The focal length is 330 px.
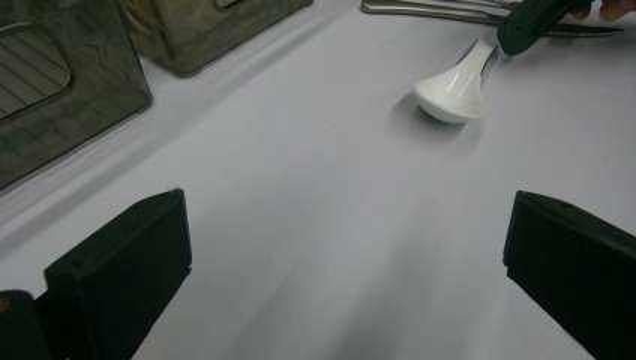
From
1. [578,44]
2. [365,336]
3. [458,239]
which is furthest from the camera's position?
[578,44]

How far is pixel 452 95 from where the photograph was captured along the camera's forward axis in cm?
20.4

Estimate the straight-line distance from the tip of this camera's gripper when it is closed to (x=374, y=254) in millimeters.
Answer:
47

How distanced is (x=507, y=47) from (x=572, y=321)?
22.1 centimetres

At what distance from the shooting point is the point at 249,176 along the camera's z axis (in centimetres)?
16.9

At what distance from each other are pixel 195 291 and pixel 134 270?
7.3cm

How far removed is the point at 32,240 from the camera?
0.460 feet

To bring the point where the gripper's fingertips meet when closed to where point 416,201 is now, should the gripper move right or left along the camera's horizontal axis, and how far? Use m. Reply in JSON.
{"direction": "right", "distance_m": 0.041}

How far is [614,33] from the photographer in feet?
0.93

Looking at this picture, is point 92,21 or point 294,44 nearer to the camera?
point 92,21

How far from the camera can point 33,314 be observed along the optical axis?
1.93 inches

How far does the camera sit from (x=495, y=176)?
0.18 m

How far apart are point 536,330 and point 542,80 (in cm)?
18.8

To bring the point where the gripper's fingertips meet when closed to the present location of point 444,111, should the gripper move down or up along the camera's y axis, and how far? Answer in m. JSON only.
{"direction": "up", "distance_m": 0.048}

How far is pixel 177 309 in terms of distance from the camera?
128mm

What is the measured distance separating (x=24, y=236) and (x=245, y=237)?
0.312 feet

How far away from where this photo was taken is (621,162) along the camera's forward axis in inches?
7.67

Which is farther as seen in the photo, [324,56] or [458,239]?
[324,56]

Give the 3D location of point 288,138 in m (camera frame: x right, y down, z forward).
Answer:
(-0.017, -0.024, 0.187)

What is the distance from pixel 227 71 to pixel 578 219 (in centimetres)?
20.6

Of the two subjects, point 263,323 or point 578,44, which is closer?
point 263,323

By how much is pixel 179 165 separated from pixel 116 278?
0.12m

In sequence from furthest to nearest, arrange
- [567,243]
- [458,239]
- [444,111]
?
[444,111] → [458,239] → [567,243]

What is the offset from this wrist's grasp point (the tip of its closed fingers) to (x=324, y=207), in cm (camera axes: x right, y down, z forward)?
(-0.6, 0.6, 4.8)

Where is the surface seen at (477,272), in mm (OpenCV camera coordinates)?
(73, 42, 147)

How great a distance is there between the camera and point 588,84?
24.0 centimetres

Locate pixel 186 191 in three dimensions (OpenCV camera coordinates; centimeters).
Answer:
(-6.5, 0.5, 16.1)
